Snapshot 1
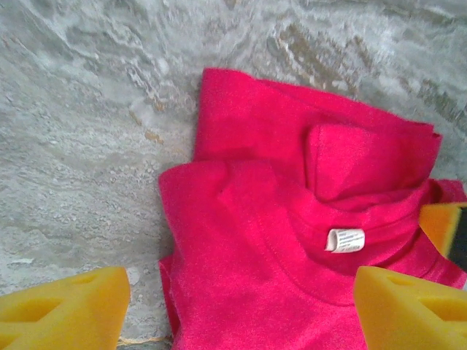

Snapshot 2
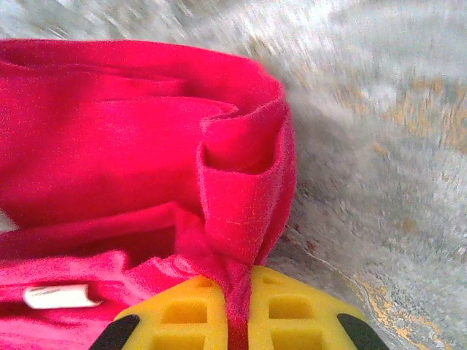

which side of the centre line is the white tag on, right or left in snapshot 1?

right

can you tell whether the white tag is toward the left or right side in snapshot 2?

left

